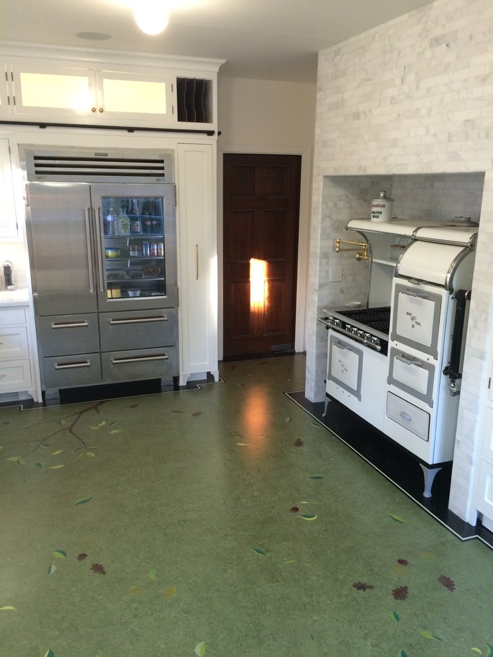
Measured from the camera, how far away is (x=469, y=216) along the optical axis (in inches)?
140

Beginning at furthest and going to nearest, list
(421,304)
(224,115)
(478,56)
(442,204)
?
(224,115) > (442,204) > (421,304) > (478,56)

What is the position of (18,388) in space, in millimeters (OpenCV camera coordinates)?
(-1914, 504, 4500)

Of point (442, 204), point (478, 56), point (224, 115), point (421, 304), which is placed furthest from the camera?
point (224, 115)

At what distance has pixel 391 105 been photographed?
333cm

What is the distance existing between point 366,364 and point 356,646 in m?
1.97

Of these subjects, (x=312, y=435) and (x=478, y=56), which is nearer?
(x=478, y=56)

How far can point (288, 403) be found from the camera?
4.66 meters

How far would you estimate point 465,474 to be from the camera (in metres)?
2.94

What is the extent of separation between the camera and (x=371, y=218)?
4051 mm

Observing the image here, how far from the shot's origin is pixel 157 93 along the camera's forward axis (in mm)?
4430

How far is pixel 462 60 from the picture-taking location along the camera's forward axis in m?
2.75

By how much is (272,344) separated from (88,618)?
13.0 feet

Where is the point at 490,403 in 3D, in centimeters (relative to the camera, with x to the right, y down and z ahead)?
(126, 38, 276)

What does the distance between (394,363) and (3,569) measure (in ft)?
8.10

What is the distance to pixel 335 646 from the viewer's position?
218 centimetres

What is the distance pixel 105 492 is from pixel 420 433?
195cm

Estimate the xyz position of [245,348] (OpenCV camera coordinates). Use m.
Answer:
(-0.01, 0.22, 5.91)

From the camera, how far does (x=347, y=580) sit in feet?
8.38

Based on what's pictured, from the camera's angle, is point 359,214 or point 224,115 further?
point 224,115

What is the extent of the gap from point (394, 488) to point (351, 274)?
70.8 inches

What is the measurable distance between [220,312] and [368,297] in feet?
5.91
